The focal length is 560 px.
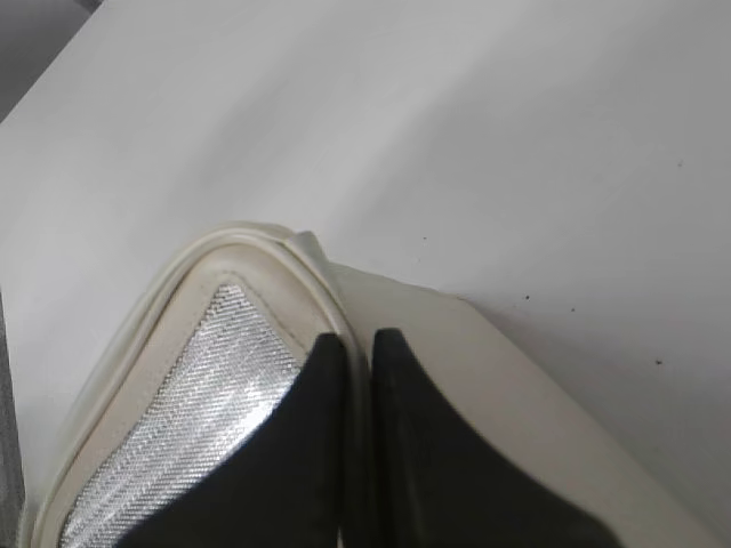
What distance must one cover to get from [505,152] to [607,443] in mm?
119

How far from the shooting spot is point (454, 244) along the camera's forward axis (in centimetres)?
24.0

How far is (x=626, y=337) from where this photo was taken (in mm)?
193

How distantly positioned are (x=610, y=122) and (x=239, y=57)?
9.60 inches

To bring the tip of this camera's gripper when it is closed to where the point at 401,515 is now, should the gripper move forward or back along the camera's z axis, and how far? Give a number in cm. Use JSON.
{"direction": "back", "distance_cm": 6.0}

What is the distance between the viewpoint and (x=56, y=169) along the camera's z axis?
1.544 feet

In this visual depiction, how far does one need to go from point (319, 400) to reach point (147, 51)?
424 millimetres

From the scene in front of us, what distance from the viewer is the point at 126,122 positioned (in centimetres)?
42.6

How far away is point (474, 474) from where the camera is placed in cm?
6.8

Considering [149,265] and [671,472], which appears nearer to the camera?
[671,472]

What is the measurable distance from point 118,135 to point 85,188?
0.049 metres

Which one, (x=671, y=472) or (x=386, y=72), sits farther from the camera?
(x=386, y=72)

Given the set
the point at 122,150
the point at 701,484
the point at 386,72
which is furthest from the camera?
the point at 122,150

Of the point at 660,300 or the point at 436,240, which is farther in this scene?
the point at 436,240

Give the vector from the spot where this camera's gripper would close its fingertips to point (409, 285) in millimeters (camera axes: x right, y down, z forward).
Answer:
(19, -11, 124)

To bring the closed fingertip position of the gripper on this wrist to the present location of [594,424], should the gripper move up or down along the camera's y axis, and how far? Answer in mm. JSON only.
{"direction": "down", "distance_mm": 32}

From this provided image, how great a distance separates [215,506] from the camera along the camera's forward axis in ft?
0.203

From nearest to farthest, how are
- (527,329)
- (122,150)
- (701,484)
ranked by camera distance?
(701,484) → (527,329) → (122,150)

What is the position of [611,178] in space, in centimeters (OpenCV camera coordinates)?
(9.1, -2.8, 21.0)

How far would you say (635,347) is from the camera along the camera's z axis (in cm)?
19.0

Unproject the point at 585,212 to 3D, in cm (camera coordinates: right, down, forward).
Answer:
(8.2, -1.5, 21.2)

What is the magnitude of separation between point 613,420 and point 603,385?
0.46 inches

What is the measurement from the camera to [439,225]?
247mm

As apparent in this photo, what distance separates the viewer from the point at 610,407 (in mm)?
190

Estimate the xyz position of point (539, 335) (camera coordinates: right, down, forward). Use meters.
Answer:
(0.064, 0.031, 0.210)

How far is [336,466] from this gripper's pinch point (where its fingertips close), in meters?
0.048

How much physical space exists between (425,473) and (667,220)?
164 mm
